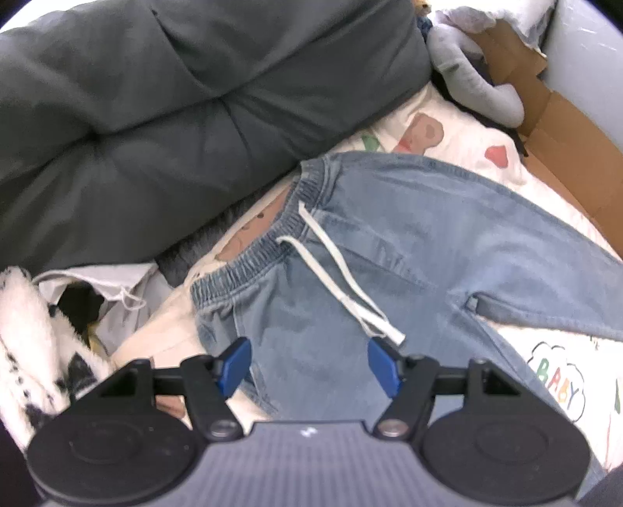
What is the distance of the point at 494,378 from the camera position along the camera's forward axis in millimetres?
77

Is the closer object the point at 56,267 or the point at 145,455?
the point at 145,455

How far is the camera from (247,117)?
0.354 m

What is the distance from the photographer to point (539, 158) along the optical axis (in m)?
0.522

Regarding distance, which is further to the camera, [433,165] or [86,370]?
[433,165]

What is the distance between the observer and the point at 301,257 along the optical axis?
0.387 metres

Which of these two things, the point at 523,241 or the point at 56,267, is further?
the point at 523,241

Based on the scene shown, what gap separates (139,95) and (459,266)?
0.467 m

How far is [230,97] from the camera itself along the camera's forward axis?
32.8cm

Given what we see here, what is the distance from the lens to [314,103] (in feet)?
1.270

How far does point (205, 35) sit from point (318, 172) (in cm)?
26.8

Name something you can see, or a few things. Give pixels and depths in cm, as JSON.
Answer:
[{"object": "cream printed blanket", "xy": [463, 140], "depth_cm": 44.4}, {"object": "dark grey cushion", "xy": [156, 117], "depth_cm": 28.2}, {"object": "white drawstring", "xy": [329, 282], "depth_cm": 37.1}]

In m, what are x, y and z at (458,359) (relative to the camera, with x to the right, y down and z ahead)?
(0.199, 0.114, 0.320)

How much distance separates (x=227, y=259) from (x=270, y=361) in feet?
0.519

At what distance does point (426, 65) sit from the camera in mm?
420

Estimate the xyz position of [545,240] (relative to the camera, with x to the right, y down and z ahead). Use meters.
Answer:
(0.448, -0.057, 0.392)

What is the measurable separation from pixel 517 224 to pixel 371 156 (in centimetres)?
29.4

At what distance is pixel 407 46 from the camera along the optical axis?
1.249 feet
